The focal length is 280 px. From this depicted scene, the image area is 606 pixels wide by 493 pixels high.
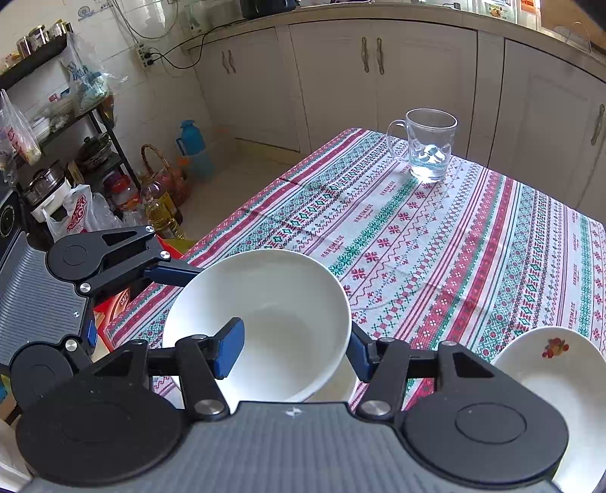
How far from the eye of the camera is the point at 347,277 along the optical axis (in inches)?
12.03

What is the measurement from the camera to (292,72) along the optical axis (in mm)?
1040

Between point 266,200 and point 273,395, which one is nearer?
point 273,395

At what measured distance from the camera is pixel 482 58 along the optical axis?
1.722 feet

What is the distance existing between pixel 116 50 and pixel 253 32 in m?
0.80

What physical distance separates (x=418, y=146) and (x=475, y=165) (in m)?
0.14

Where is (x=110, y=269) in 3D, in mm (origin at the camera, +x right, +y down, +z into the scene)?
(-117, 5, 152)

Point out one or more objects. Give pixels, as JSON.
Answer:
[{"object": "small red fruit motif", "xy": [555, 347]}]

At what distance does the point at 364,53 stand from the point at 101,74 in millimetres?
1021

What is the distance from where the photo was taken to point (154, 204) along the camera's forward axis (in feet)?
3.62

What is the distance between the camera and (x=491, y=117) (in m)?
0.64

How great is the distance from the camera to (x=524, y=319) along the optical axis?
21.8 cm

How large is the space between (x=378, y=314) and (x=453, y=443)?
233 millimetres

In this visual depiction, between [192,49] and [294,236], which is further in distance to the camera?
[192,49]

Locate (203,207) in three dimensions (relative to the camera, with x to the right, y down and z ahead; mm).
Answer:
(-475, -277, 1415)

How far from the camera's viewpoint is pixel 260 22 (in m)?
0.89

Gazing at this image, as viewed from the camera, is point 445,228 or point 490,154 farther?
point 490,154

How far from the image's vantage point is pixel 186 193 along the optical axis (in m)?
1.47
